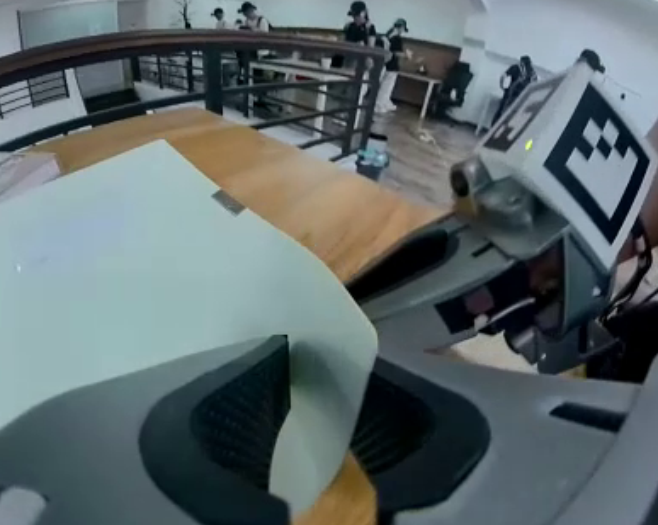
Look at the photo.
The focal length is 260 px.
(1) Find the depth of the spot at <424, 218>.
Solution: 15.5 in.
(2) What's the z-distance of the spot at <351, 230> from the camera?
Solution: Approximately 13.4 in.
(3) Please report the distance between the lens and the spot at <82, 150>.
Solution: Maybe 14.4 in.
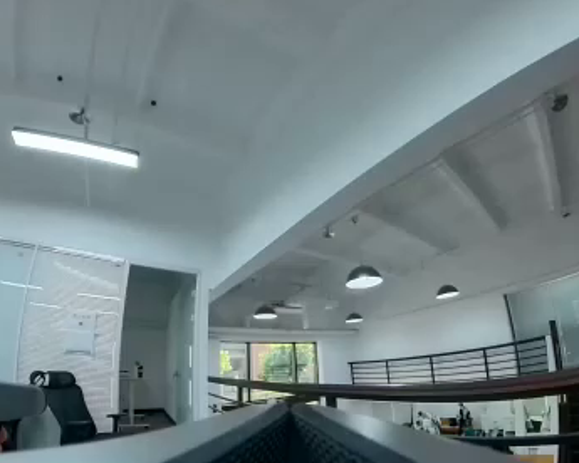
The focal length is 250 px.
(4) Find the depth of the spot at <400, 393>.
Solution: 37.2 in.
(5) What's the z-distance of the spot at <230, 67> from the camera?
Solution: Approximately 95.4 in.
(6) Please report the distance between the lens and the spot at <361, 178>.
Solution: Maybe 59.9 in.
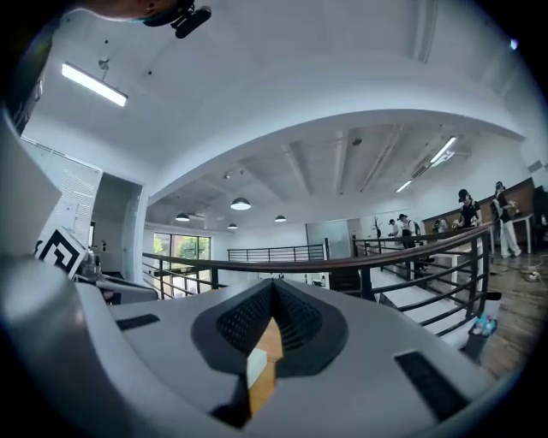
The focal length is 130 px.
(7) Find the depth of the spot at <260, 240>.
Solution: 315.2 in.
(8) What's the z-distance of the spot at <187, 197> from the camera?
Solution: Approximately 205.4 in.
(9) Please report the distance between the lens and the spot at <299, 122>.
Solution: Maybe 40.6 in.
